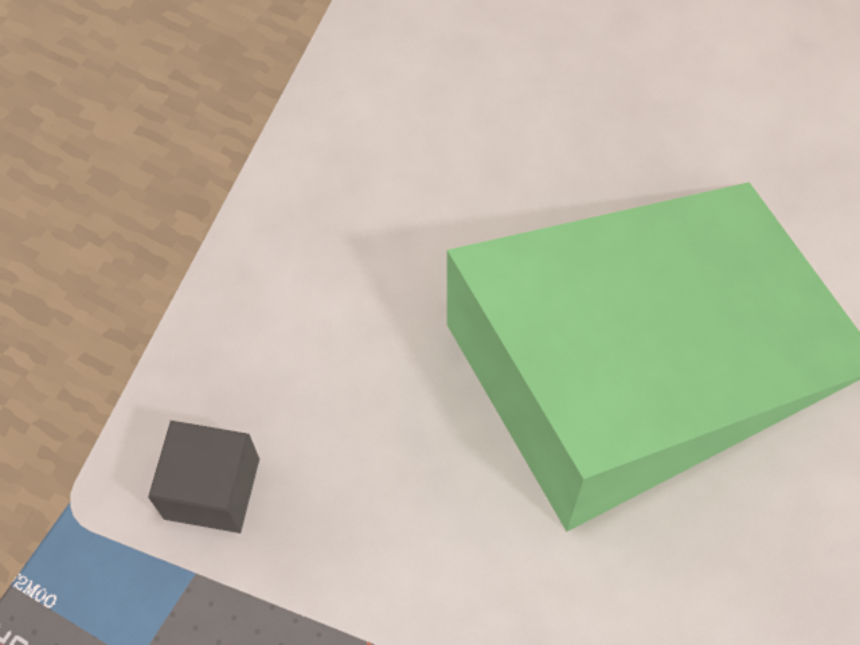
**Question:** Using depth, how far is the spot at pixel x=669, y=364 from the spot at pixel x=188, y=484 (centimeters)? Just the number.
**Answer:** 19.7

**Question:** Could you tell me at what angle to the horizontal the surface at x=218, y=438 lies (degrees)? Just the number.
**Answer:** 0

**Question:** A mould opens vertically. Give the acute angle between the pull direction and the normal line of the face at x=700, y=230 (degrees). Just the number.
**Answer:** 23

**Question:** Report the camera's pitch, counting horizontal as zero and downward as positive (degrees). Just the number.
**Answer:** 65

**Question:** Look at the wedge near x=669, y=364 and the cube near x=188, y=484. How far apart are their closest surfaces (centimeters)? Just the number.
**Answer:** 10.0

